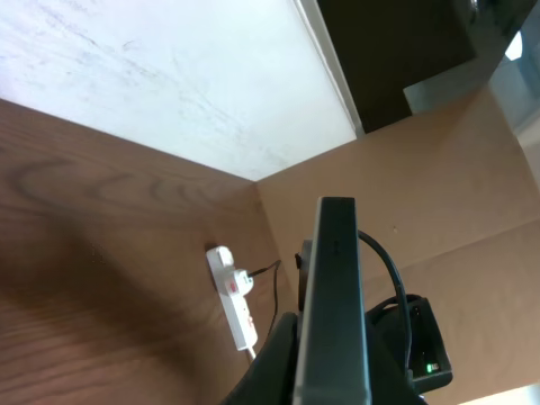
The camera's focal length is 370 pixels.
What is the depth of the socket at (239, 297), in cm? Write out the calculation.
Real span ≈ 20.9 cm
Edges: (221, 246), (255, 343)
Apparent span = √((255 - 221)² + (343 - 246)²) = 103 px
Distance = focal length × real span / apparent span = 370 × 20.9 / 103 = 75.1 cm
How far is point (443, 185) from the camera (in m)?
1.039
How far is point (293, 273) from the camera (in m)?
1.154
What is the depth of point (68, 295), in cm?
41.1
